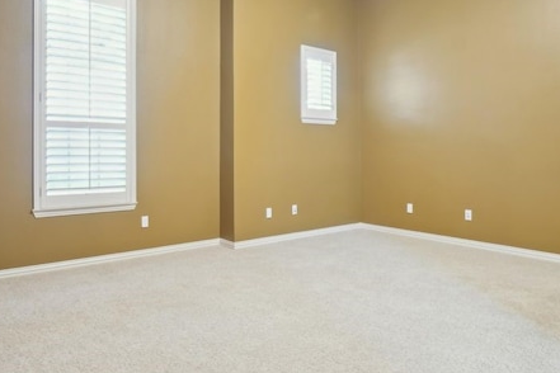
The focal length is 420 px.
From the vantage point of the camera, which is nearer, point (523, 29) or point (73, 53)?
point (73, 53)

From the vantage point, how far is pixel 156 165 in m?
4.24

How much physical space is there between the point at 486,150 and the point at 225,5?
10.6ft

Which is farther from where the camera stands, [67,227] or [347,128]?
[347,128]

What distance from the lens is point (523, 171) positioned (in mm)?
4317

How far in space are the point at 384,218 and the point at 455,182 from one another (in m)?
1.10

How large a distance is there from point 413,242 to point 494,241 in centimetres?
82

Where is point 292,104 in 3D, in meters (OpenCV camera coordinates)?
(0.15, -0.99, 5.03)

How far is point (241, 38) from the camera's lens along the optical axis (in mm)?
4501

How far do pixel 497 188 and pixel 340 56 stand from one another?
98.8 inches

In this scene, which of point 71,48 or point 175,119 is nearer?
point 71,48

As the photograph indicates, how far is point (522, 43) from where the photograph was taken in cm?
424

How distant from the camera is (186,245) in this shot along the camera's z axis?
177 inches

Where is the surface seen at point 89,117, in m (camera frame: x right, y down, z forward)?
(-1.71, -0.62, 3.71)

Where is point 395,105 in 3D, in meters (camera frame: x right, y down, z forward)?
(1.48, -1.04, 5.44)

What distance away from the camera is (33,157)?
11.3 feet

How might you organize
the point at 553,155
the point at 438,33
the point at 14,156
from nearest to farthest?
1. the point at 14,156
2. the point at 553,155
3. the point at 438,33

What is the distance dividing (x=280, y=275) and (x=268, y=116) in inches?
78.2

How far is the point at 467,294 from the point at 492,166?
6.49ft

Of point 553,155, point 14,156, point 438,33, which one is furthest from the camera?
point 438,33

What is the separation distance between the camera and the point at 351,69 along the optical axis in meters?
5.70

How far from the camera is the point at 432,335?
2417 mm

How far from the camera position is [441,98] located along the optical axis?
4.97 m
